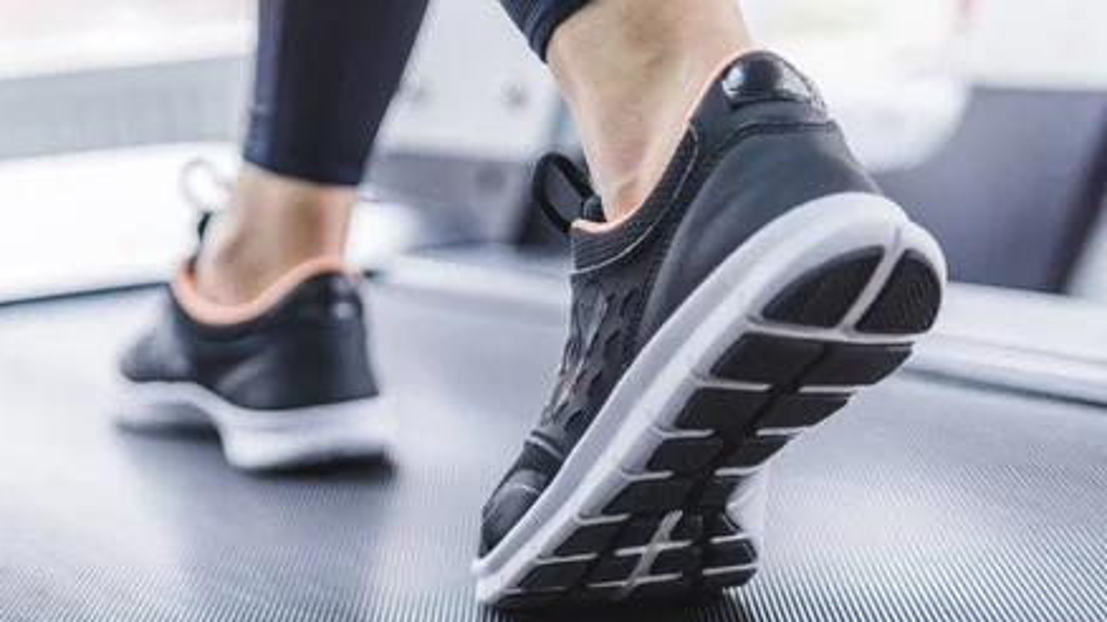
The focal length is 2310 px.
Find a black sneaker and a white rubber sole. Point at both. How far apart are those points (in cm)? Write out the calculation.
Black sneaker: pixel (706, 347), depth ~ 86.7 cm
White rubber sole: pixel (671, 398), depth ~ 88.3 cm
Offset in the image plane ~ 2.1 cm
Depth offset = 88.3 - 86.7 = 1.6 cm
Straight-line distance = sqrt(offset in the image plane**2 + depth offset**2) = sqrt(2.1**2 + 1.6**2) = 2.6 cm
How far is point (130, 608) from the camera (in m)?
1.040
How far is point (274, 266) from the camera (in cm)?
128.7
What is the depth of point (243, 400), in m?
1.269
